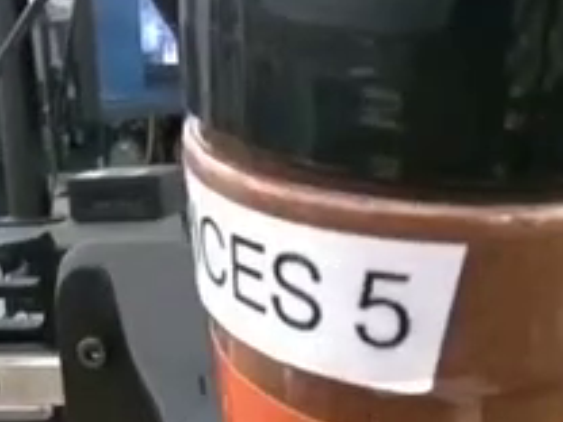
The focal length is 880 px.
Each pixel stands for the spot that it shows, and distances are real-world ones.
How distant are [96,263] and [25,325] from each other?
3.4cm

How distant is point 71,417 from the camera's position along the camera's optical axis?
15.4cm

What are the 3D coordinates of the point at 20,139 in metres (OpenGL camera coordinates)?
(-0.301, 0.080, -1.032)

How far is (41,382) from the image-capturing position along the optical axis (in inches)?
6.58

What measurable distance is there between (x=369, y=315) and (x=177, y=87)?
91.0 centimetres

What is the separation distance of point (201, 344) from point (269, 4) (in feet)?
0.261

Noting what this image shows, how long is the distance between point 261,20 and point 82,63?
0.872 meters

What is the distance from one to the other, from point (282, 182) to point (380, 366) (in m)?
0.017

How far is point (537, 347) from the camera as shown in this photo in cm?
6.9

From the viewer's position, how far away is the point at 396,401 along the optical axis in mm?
71

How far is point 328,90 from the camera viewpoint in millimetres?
64

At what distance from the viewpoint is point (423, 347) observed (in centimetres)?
6.9

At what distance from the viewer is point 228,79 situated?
0.069m

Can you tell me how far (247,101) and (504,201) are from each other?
0.021 metres

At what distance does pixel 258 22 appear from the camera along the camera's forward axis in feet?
0.215

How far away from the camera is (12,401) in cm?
16.8

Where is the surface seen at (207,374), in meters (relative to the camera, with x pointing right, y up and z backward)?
(-0.011, -0.024, -0.128)

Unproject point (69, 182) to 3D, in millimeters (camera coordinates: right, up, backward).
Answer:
(-242, 30, -1013)
